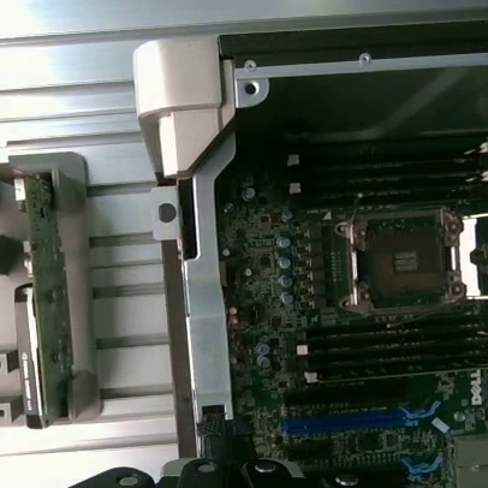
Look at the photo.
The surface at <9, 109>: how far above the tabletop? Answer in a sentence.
The surface at <9, 109> is 0 cm above the tabletop.
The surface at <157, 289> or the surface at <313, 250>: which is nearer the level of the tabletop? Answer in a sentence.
Of the surface at <157, 289> and the surface at <313, 250>, the surface at <157, 289> is lower.
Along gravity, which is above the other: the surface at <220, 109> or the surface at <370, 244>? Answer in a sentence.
The one that's higher is the surface at <220, 109>.
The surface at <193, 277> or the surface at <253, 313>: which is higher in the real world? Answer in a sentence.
Of the surface at <193, 277> and the surface at <253, 313>, the surface at <193, 277> is higher.
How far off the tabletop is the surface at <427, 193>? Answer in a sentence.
Measured up from the tabletop, the surface at <427, 193> is at 2 cm.
